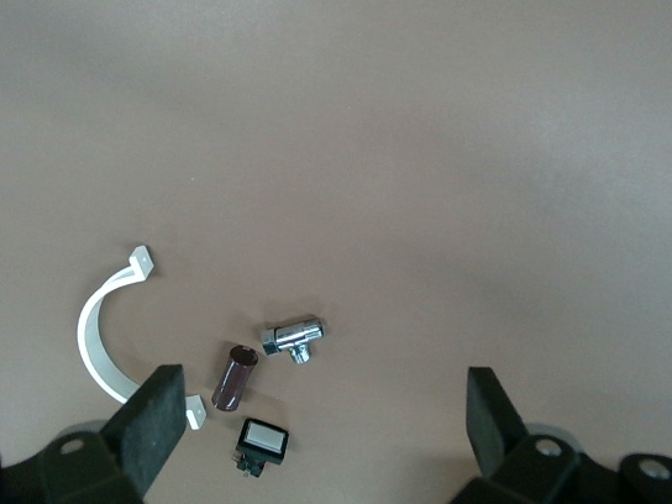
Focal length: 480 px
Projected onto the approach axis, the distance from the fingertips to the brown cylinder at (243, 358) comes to 30 cm.
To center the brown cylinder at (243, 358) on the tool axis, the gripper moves 10 cm to the left and 11 cm down.
